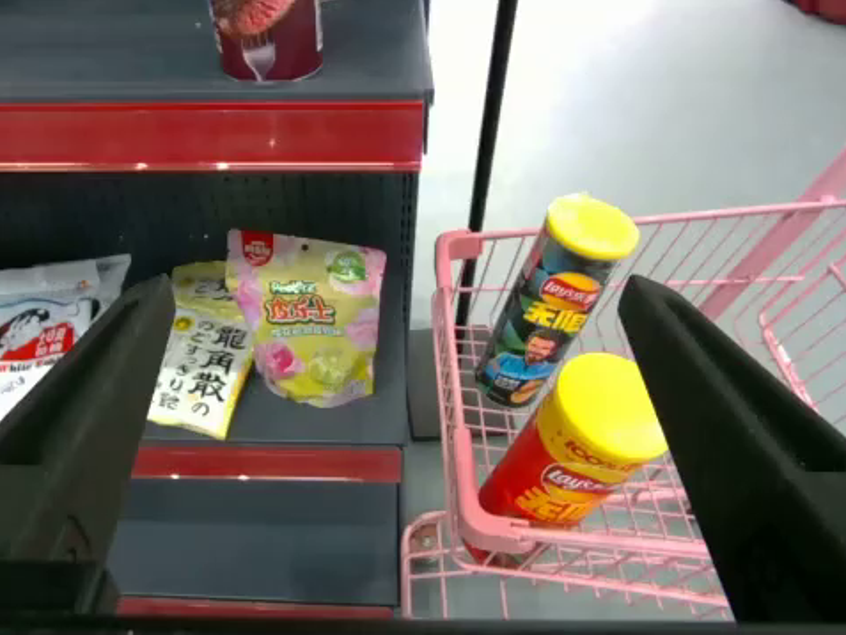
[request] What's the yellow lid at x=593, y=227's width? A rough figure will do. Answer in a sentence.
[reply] The span of the yellow lid at x=593, y=227 from edge to edge is 7 cm.
